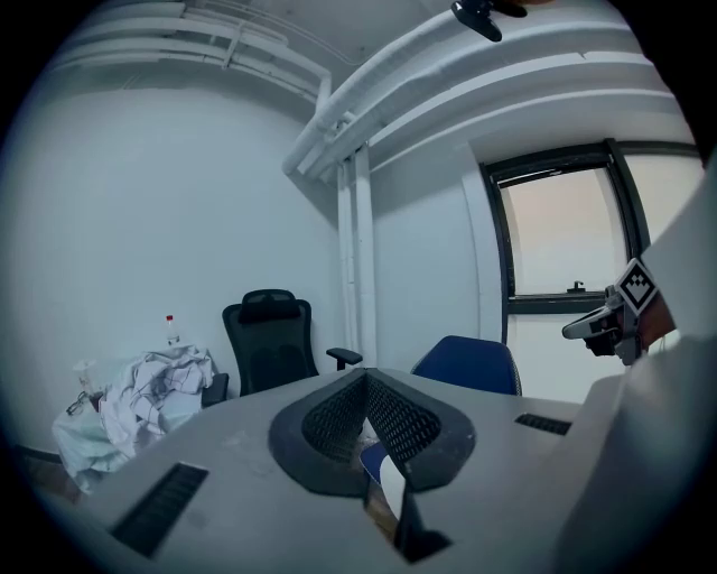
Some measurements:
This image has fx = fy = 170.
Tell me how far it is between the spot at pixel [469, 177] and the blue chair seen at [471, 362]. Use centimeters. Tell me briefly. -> Around 85 centimeters.
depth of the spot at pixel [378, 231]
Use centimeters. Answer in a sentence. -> I'd estimate 113 centimeters.
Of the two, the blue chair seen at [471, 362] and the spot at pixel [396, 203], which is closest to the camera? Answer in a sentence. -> The blue chair seen at [471, 362] is closer to the camera.
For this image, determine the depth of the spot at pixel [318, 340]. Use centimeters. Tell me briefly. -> Looks like 121 centimeters.
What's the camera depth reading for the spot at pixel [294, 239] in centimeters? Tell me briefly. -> 112 centimeters, roughly.
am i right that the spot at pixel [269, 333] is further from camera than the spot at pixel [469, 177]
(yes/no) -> yes
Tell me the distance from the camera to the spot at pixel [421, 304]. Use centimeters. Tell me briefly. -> 92 centimeters, roughly.
